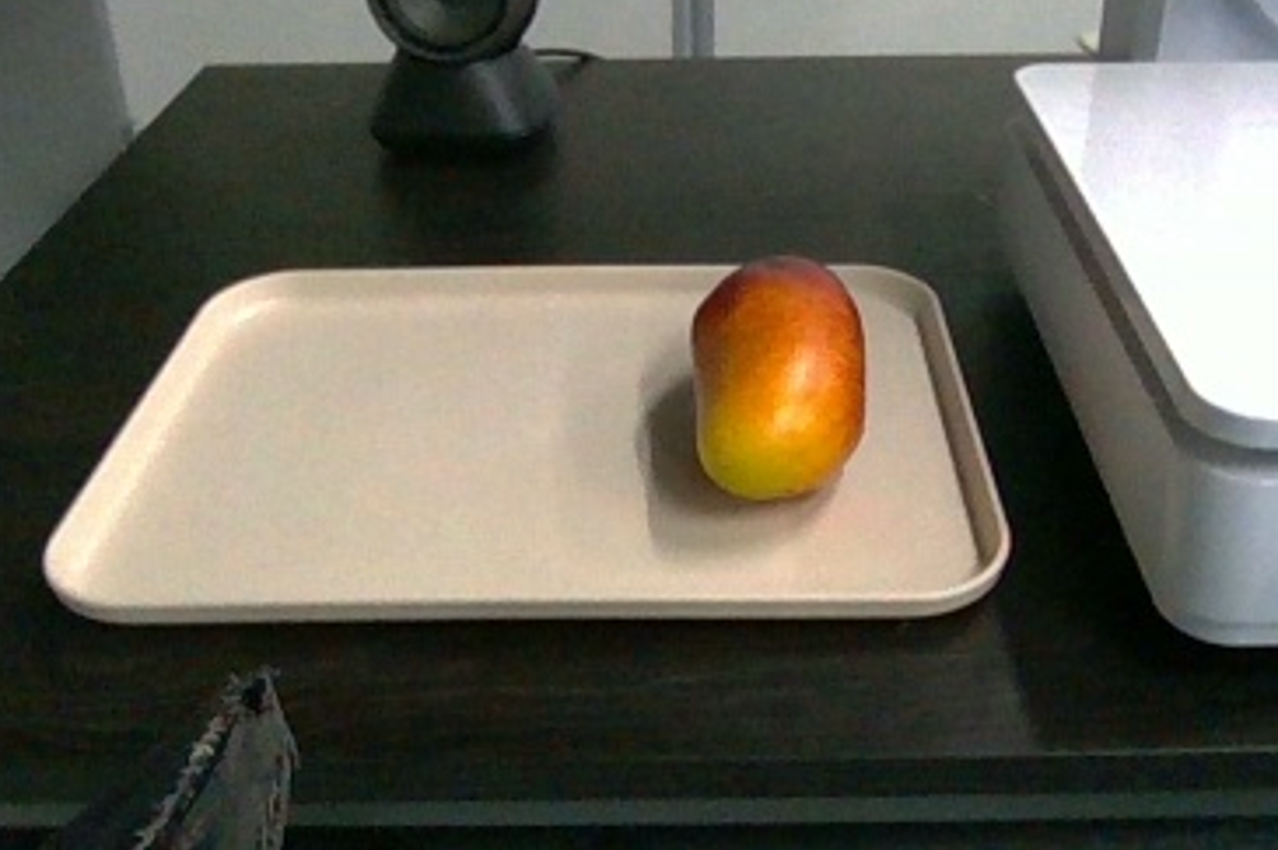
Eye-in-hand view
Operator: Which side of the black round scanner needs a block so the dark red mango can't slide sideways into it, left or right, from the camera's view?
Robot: right
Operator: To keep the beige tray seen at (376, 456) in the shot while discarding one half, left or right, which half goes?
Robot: right
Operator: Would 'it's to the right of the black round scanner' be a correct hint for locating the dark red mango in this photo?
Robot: yes
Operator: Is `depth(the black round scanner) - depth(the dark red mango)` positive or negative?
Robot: positive
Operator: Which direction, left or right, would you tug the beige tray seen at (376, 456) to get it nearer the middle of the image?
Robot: right
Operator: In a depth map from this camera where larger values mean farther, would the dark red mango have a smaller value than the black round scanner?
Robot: yes
